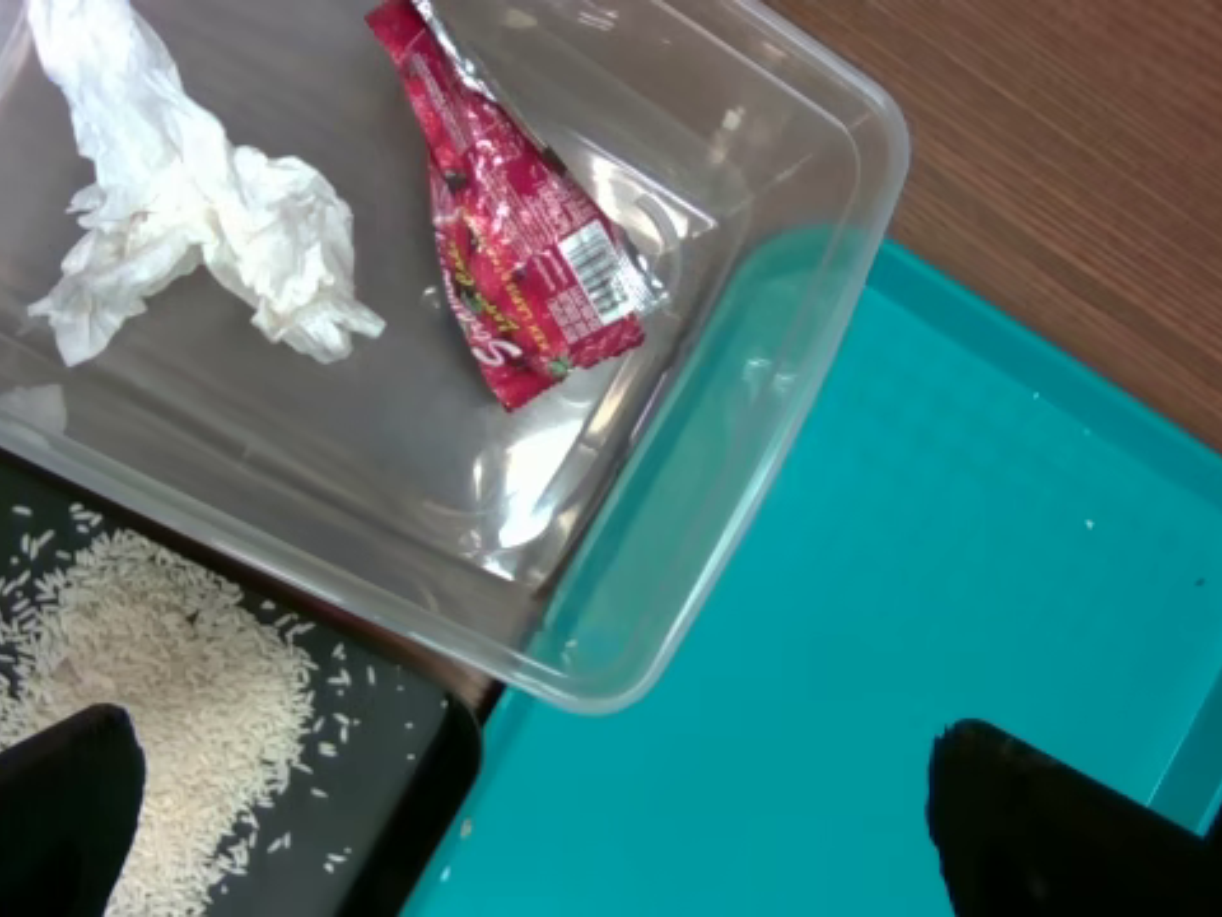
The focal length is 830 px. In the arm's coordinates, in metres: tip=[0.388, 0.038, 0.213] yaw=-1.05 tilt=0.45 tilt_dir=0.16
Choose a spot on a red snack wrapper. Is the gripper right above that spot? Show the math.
Red snack wrapper: pixel (551, 291)
Where the gripper would land: (436, 528)
Gap right in the image ≈ 0.037 m
Gap up in the image ≈ 0.085 m
Image right, in the arm's axes = (cos(yaw), sin(yaw)) = (cos(-1.05), sin(-1.05)) = (0.498, -0.867)
Image up, in the arm's axes = (-sin(yaw), cos(yaw)) = (0.867, 0.498)
Move = gap right × image right + gap up × image up = 0.037 × (0.498, -0.867) + 0.085 × (0.867, 0.498) = (0.092, 0.010) m
New position = tip + move = (0.388, 0.038) + (0.092, 0.010) = (0.480, 0.048) m
Distance to move = √(0.092² + 0.010²) = 0.093 m
Lined up (within 0.02 m)? 0.093 ≥ 0.02, so no
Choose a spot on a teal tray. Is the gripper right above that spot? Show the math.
Teal tray: pixel (1014, 564)
Where the gripper would land: (436, 528)
Gap right in the image ≈ 0.245 m
Gap up in the image ≈ -0.017 m
Image right, in the arm's axes = (cos(yaw), sin(yaw)) = (cos(-1.05), sin(-1.05)) = (0.498, -0.867)
Image up, in the arm's axes = (-sin(yaw), cos(yaw)) = (0.867, 0.498)
Move = gap right × image right + gap up × image up = 0.245 × (0.498, -0.867) + (-0.017) × (0.867, 0.498) = (0.107, -0.221) m
New position = tip + move = (0.388, 0.038) + (0.107, -0.221) = (0.495, -0.183) m
Distance to move = √(0.107² + (-0.221)²) = 0.246 m
Lined up (within 0.02 m)? 0.246 ≥ 0.02, so no
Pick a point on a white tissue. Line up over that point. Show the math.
White tissue: pixel (189, 202)
Where the gripper would land: (436, 528)
Gap right in the image ≈ -0.075 m
Gap up in the image ≈ 0.103 m
Image right, in the arm's axes = (cos(yaw), sin(yaw)) = (cos(-1.05), sin(-1.05)) = (0.498, -0.867)
Image up, in the arm's axes = (-sin(yaw), cos(yaw)) = (0.867, 0.498)
Move = gap right × image right + gap up × image up = -0.075 × (0.498, -0.867) + 0.103 × (0.867, 0.498) = (0.052, 0.116) m
New position = tip + move = (0.388, 0.038) + (0.052, 0.116) = (0.440, 0.154) m
Distance to move = √(0.052² + 0.116²) = 0.127 m
Lined up before the move (within 0.02 m)? 0.127 ≥ 0.02, so no
